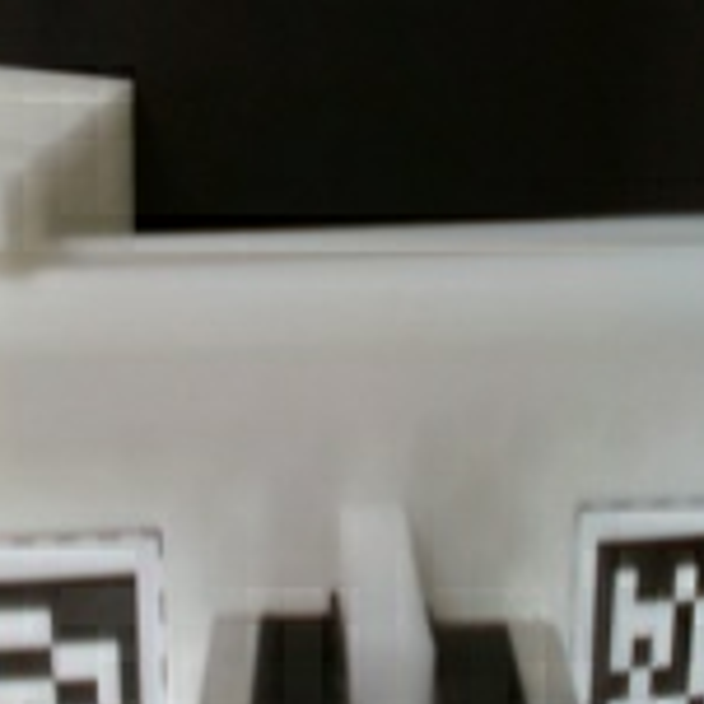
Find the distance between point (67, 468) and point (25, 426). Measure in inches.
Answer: They're about 0.3 inches apart.
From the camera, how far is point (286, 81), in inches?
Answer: I'd estimate 5.2 inches.
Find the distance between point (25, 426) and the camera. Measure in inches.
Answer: Depth: 4.2 inches.
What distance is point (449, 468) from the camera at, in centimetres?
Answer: That's 11.3 centimetres.
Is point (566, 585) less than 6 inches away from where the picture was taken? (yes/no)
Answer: yes
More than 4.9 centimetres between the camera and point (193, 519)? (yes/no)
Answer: yes
